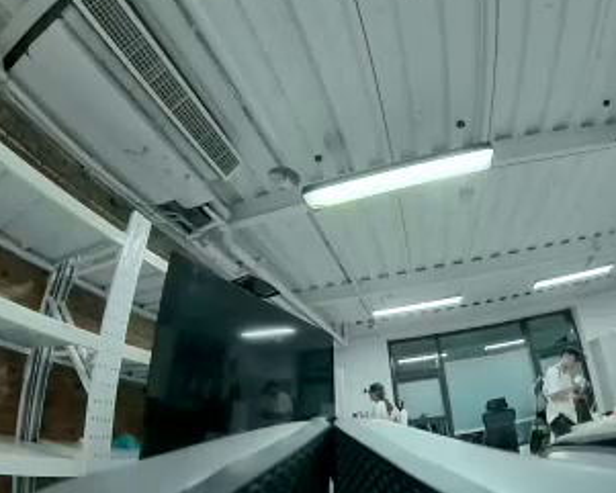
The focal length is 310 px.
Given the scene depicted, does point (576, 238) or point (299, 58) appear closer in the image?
point (299, 58)

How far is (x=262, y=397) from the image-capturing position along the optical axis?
1157mm

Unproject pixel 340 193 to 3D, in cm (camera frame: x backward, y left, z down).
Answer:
(-187.7, -20.0, -32.9)

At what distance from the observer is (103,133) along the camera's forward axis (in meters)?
1.499

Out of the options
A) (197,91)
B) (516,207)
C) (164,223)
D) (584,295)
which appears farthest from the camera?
(584,295)

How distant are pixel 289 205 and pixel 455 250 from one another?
2.002m

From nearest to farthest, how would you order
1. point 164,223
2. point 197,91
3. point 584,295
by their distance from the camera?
1. point 197,91
2. point 164,223
3. point 584,295

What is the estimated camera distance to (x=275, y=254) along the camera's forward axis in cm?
318.1

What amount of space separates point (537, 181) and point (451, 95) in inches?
50.32

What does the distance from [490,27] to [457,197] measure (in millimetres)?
1417

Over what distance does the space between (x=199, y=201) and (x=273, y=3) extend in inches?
49.75

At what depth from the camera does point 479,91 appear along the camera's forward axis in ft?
5.429

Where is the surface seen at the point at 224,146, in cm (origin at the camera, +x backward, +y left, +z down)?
(-178.0, 50.0, -60.0)

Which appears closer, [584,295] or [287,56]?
[287,56]

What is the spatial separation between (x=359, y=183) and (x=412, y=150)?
588 mm

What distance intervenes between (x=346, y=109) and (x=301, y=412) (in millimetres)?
1732

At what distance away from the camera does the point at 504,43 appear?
139.0 centimetres

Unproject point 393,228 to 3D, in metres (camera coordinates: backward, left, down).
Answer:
(-2.841, -0.809, -0.179)

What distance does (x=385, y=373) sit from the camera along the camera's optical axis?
4179 millimetres

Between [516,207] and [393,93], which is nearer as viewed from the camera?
[393,93]

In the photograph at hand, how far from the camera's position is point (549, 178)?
7.314ft

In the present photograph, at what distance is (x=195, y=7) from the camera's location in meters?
1.231

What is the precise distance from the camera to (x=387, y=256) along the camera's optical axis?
328.0cm
